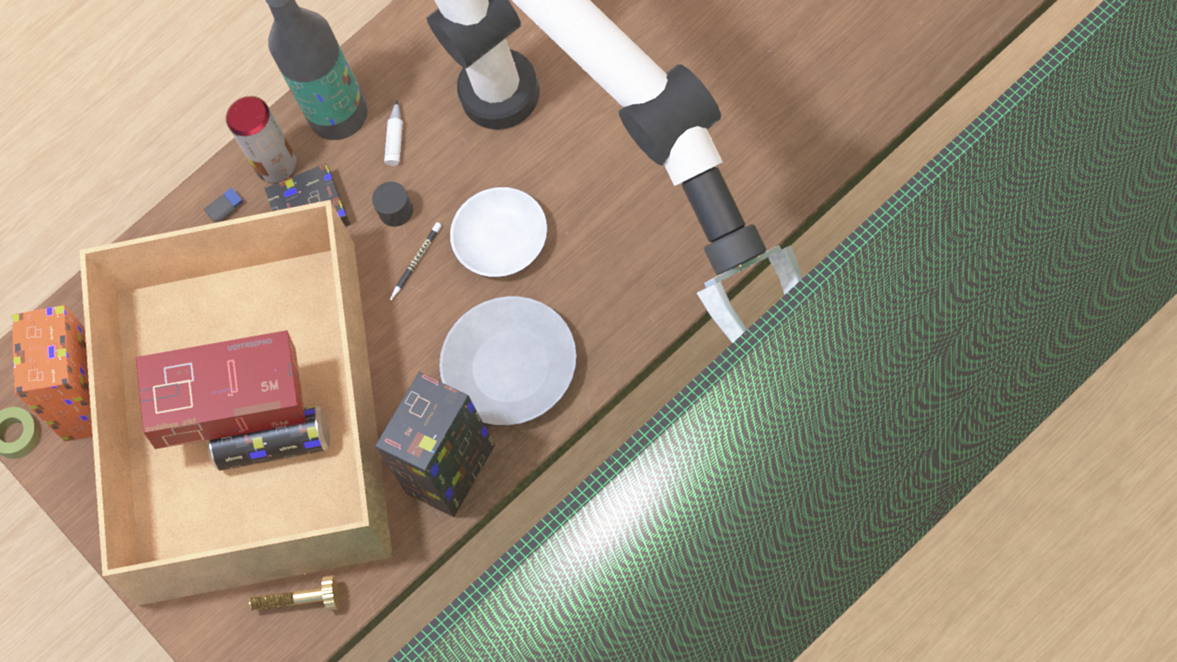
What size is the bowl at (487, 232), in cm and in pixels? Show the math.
True size ≈ 11.3 cm
Edge pixels: (451, 232), (545, 232)
Apparent size = 545 - 451 = 94 px
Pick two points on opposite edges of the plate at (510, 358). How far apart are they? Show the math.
True size ≈ 15.5 cm
Edge pixels: (464, 313), (555, 402)
Apparent size = √((555 - 464)² + (402 - 313)²) = 127 px
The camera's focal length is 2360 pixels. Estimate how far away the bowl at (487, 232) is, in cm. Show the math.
Depth = focal length × true size / apparent size = 2360 × 11.3 / 94 = 283.7 cm
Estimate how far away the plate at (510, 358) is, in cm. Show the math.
Depth = focal length × true size / apparent size = 2360 × 15.5 / 127 = 288.0 cm
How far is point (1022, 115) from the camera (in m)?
2.414
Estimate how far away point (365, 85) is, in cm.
290.9
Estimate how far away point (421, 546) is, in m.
2.671
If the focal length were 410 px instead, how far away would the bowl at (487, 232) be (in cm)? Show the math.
Depth = focal length × true size / apparent size = 410 × 11.3 / 94 = 49.3 cm
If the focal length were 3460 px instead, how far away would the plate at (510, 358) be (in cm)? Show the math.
Depth = focal length × true size / apparent size = 3460 × 15.5 / 127 = 422.3 cm
